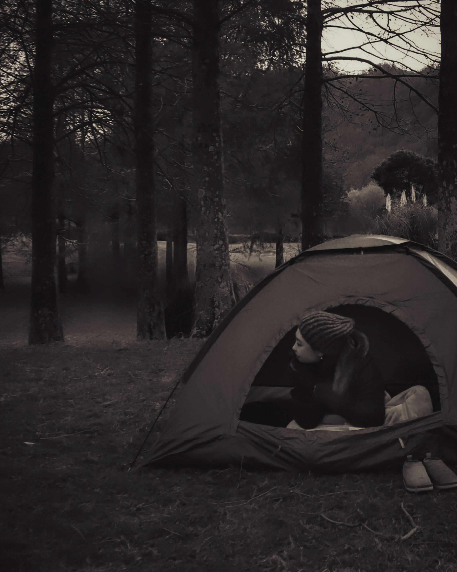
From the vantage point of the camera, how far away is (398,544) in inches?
114

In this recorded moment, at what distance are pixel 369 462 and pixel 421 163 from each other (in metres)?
30.6

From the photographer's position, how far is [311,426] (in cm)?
396

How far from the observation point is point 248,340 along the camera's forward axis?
4199mm

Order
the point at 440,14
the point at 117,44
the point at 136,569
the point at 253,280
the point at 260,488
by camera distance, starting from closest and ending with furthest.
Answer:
the point at 136,569 < the point at 260,488 < the point at 440,14 < the point at 117,44 < the point at 253,280

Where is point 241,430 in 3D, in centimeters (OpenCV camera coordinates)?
(9, 98, 390)

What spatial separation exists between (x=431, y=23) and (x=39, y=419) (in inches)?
313

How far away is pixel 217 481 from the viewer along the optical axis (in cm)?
372

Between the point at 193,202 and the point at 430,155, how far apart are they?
22416mm

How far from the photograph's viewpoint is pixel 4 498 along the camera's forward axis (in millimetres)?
3575

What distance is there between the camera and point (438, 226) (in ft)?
24.5

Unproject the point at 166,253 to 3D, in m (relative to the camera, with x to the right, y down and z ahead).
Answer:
(-2.63, -1.36, 24.79)

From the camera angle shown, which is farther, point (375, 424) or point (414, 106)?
point (414, 106)

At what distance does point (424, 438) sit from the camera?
3.64 m

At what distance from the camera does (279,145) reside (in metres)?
14.5

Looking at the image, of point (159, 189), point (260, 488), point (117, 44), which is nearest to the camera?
point (260, 488)

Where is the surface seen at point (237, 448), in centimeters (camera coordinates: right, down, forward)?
(6, 109, 386)

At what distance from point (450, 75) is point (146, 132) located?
5019 mm

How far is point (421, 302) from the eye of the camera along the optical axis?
3952mm

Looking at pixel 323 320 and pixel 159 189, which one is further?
pixel 159 189

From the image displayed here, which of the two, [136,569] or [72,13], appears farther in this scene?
[72,13]

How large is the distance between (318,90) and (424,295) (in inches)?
268

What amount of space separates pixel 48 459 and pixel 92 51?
631 centimetres
